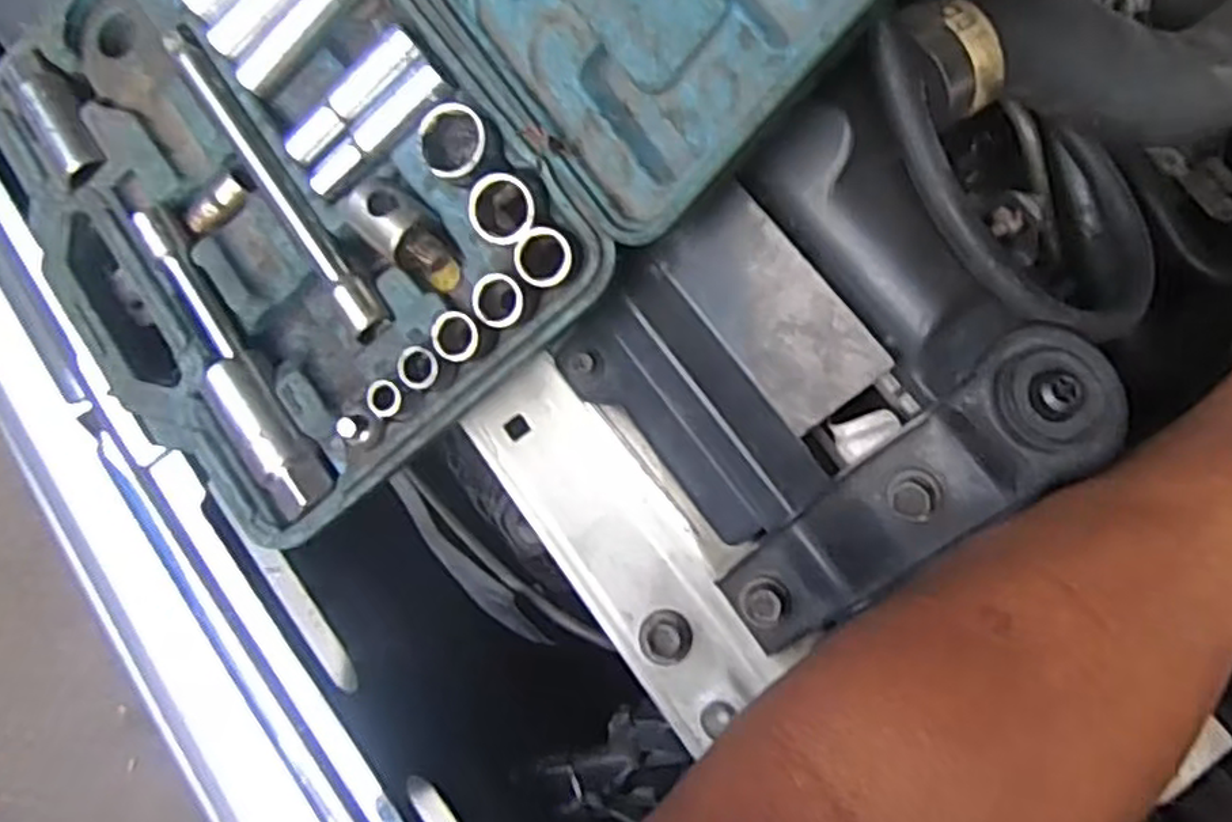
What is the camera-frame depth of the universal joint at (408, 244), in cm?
30.6
